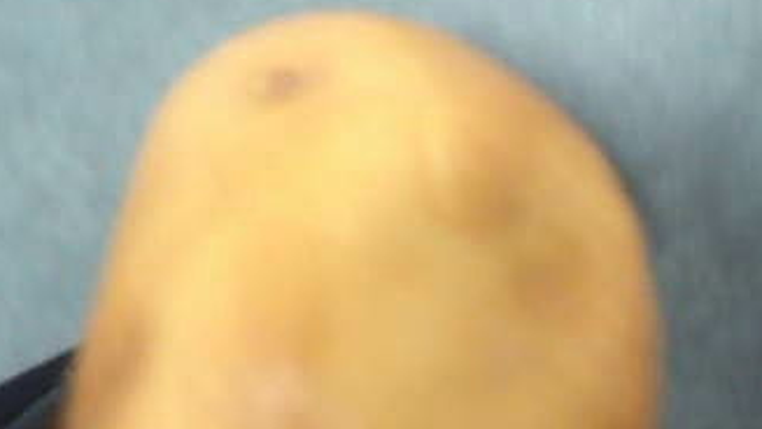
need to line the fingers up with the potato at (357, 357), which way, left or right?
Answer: Left
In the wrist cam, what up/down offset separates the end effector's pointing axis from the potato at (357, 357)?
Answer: Up 25 mm
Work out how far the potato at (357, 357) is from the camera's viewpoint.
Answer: About 89 mm
